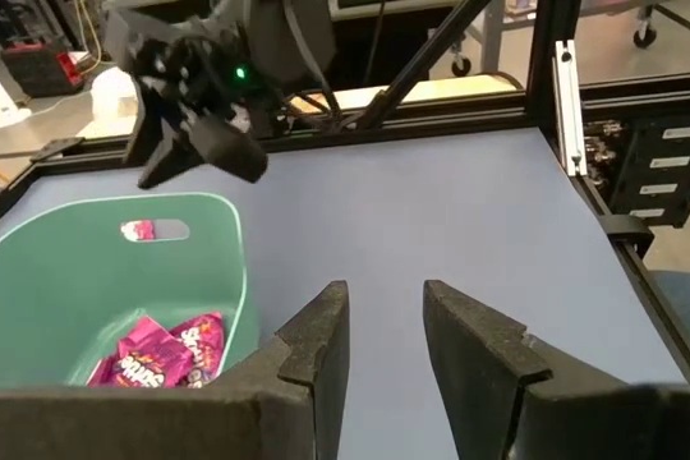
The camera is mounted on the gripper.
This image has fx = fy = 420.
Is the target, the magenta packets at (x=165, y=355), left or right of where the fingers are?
Left
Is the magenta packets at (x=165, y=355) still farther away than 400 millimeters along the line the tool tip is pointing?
Nope
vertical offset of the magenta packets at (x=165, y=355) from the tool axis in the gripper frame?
151 millimeters down
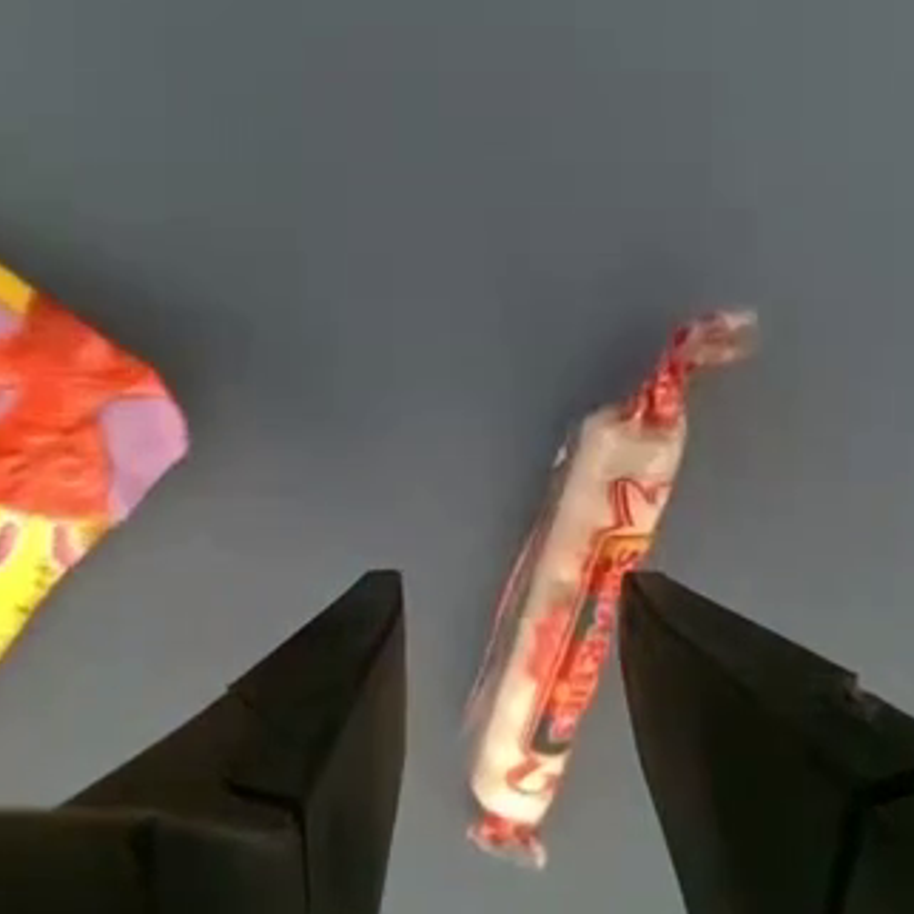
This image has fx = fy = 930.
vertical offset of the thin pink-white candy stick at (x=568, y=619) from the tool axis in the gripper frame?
6 millimeters down
